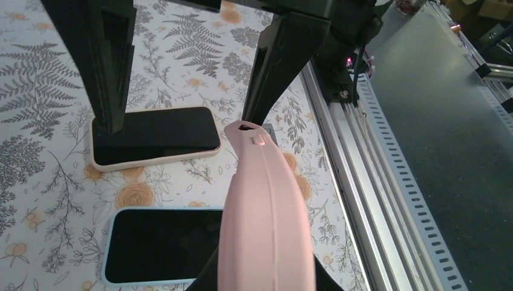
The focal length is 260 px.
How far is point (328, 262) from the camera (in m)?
0.063
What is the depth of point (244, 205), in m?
0.073
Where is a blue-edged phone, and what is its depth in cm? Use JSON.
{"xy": [163, 240], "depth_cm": 26.9}
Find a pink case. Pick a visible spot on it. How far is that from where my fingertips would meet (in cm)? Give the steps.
Where the fingertips would meet: pixel (262, 239), depth ≈ 9.5 cm
Pink case: pixel (266, 254), depth ≈ 6.5 cm
Ahead = object depth - fingertip depth = 6.5 - 9.5 = -3.0 cm
Right of the fingertips ≈ 0.0 cm
Down from the fingertips ≈ -0.7 cm
Distance = √(ahead² + right² + down²) = √((-3.0)² + 0.0² + (-0.7)²) = 3.1 cm
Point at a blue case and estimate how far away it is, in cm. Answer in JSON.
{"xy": [143, 208], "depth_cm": 27.8}
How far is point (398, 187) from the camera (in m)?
0.407
